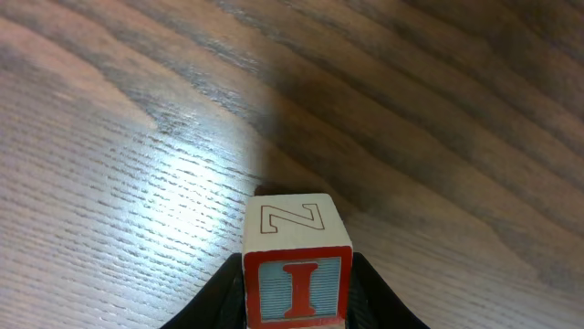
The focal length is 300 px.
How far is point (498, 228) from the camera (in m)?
0.117
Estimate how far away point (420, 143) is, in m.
0.106
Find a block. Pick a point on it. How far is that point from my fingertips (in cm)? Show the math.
Where the fingertips would meet: at (290, 269), depth ~ 9.5 cm
Block: at (297, 252), depth ~ 7.9 cm
Ahead = object depth - fingertip depth = 7.9 - 9.5 = -1.6 cm
Right of the fingertips ~ 0.2 cm
Down from the fingertips ~ -1.0 cm
Total distance = sqrt(ahead**2 + right**2 + down**2) = sqrt((-1.6)**2 + 0.2**2 + (-1.0)**2) = 1.9 cm
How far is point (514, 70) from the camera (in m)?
0.100
